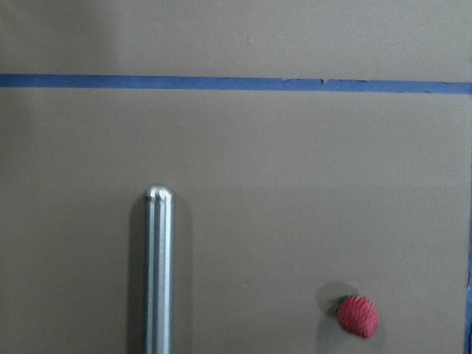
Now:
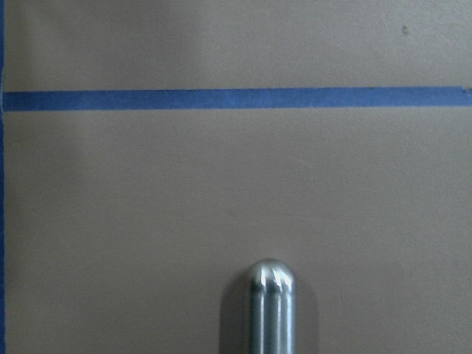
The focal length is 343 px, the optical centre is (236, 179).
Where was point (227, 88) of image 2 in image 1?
[133, 75]
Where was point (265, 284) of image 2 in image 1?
[153, 196]
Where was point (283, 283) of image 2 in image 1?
[166, 196]
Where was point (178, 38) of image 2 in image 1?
[100, 41]
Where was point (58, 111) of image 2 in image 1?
[18, 87]
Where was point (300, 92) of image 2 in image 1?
[181, 79]
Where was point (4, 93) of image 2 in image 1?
out of view
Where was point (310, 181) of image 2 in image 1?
[187, 136]
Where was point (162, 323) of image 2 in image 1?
[92, 227]
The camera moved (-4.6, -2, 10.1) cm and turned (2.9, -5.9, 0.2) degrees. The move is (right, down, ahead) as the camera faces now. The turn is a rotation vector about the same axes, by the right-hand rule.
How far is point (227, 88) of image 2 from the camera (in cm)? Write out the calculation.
In image 1: (133, 75)
Lens distortion: small
With the camera's turn undone = (133, 75) rotated by (-2.9, 5.9, -0.2) degrees = (171, 96)
Parallax in x = 171 - 227 = -56 px
Pixels from centre = 171 - 236 = -65 px
Depth = (focal length * move right - pixels from centre * move ahead) / parallax = (343 * (-4.6) - (-65) * 10.1) / (-56) = (-1577.8 - (-656.5)) / (-56) = -921.3 / (-56) = 16.5 cm
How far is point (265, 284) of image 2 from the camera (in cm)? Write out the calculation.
In image 1: (153, 196)
Lens distortion: small
With the camera's turn undone = (153, 196) rotated by (-2.9, 5.9, -0.2) degrees = (189, 213)
Parallax in x = 189 - 265 = -76 px
Pixels from centre = 189 - 236 = -47 px
Depth = (focal length * move right - pixels from centre * move ahead) / parallax = (343 * (-4.6) - (-47) * 10.1) / (-76) = (-1577.8 - (-474.7)) / (-76) = -1103.1 / (-76) = 14.5 cm
